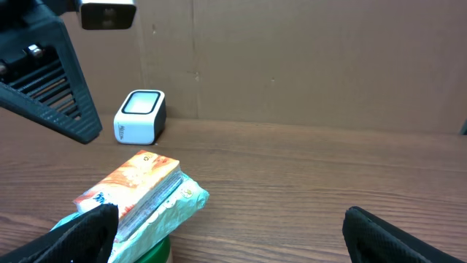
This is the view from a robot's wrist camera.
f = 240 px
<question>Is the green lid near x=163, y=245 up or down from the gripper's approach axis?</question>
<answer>down</answer>
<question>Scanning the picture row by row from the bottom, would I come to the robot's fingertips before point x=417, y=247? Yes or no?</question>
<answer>no</answer>
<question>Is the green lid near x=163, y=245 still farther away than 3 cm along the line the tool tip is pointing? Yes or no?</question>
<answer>yes</answer>
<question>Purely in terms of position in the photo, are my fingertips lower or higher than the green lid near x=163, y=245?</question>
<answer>higher</answer>
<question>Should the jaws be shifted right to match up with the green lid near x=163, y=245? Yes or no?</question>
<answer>no</answer>
